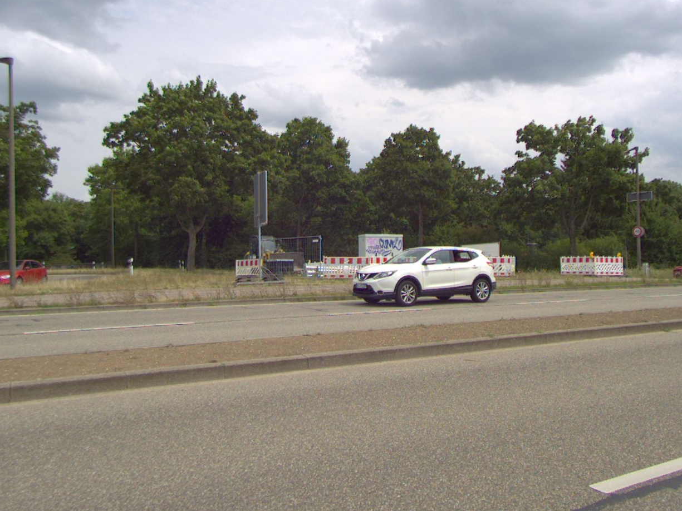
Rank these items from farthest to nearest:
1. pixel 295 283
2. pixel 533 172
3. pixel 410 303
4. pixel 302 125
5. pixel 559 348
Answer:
pixel 302 125 > pixel 533 172 > pixel 295 283 > pixel 410 303 > pixel 559 348

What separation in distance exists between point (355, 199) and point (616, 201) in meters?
21.4

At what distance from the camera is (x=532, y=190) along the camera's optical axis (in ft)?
133

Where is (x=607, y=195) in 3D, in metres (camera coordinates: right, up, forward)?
(20.87, 4.56, 43.95)

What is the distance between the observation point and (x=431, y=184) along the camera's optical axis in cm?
4445

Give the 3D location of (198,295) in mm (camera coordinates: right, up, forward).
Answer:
(-3957, -1068, 15035)

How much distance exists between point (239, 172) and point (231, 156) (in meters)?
5.94

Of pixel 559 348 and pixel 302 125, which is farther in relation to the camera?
pixel 302 125

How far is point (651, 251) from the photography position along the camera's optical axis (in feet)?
160

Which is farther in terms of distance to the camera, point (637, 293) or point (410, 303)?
point (637, 293)

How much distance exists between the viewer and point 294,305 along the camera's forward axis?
13214mm

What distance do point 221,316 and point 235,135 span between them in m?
30.8

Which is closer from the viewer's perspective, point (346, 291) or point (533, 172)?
point (346, 291)

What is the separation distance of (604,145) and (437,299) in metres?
31.5

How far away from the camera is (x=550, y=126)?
43327 millimetres

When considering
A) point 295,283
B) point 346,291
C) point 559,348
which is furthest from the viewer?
point 295,283

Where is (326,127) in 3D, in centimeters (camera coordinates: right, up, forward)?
(-141, 1171, 5151)

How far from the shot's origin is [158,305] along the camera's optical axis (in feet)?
44.8

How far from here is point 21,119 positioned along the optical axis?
3090 cm

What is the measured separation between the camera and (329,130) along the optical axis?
51096mm

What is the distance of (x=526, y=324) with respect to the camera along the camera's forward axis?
8753 millimetres

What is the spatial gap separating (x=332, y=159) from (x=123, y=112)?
17.6m

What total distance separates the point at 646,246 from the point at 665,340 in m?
45.4
